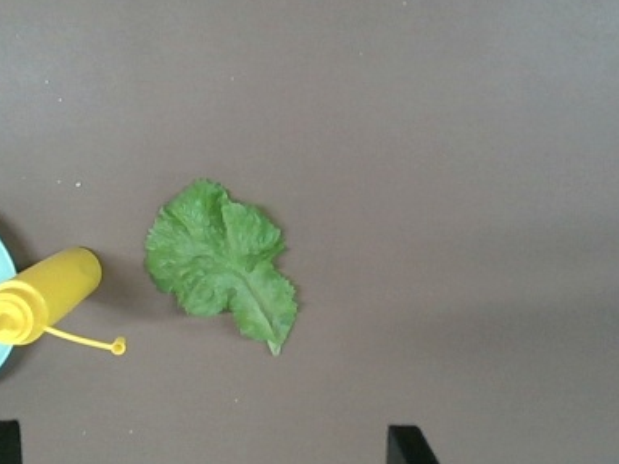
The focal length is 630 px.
The distance separating the yellow squeeze bottle from the fingertips is 11.8in.
Measured at the fingertips, my distance to the leaf at (211, 245) is 15.5in.
